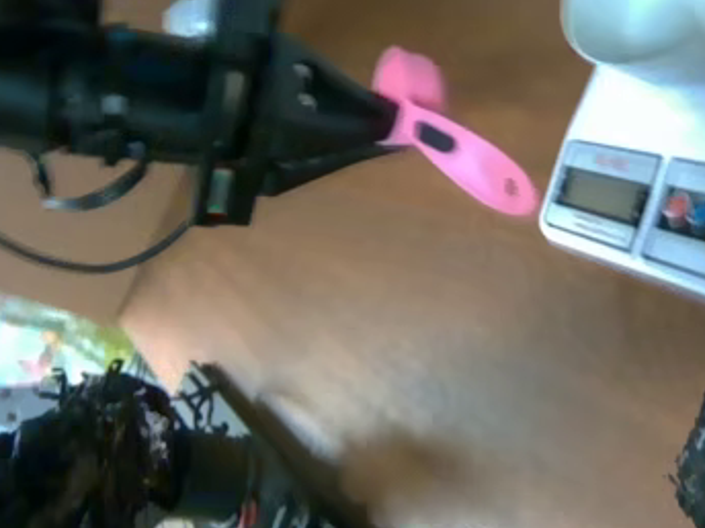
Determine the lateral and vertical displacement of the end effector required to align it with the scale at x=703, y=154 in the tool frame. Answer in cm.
right 14, then down 6
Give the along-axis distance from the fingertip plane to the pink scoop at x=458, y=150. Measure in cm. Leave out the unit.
16
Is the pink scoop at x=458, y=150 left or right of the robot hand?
right
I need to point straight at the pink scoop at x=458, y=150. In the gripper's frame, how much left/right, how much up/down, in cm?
right 1, then down 3
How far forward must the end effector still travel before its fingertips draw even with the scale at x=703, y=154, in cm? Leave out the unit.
24
